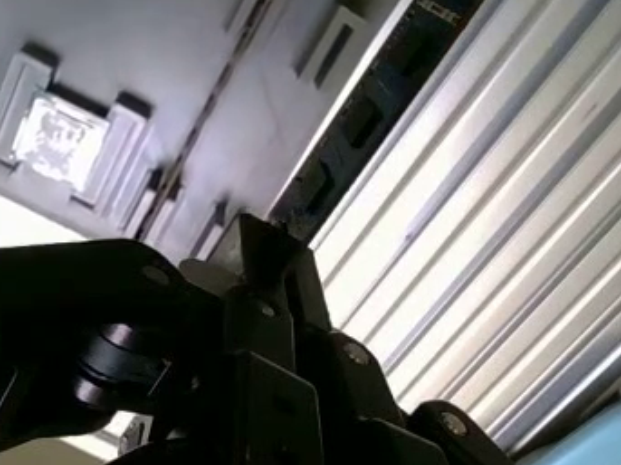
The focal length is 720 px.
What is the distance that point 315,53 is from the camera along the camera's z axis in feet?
1.02

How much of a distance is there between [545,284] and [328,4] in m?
0.18

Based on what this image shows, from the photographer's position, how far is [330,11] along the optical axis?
0.32m

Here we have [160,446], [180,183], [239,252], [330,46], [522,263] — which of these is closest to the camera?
[160,446]

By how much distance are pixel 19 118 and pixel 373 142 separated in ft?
0.75

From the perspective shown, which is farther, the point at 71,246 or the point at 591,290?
the point at 591,290

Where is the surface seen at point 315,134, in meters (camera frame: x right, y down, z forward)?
(0.002, -0.045, 0.342)

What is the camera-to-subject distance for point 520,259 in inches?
15.07

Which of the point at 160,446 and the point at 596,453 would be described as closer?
the point at 160,446

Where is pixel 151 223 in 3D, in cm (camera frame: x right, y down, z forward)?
(-7.8, -0.4, 34.7)

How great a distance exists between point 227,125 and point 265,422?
0.27 m

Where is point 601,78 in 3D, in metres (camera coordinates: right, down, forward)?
(0.132, -0.070, 0.350)

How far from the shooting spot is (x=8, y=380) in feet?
0.28

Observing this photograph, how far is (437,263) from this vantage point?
1.246 ft

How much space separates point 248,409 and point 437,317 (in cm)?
31.8

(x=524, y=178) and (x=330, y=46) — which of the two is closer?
(x=330, y=46)

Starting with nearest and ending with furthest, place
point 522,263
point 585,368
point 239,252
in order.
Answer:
point 239,252, point 522,263, point 585,368

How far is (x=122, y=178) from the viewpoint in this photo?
1.108ft

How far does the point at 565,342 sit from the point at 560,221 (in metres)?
0.07

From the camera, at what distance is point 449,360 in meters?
0.40

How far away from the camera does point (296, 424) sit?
0.09m

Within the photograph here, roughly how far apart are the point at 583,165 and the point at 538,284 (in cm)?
6.6

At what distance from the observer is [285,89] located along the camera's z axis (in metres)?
0.33
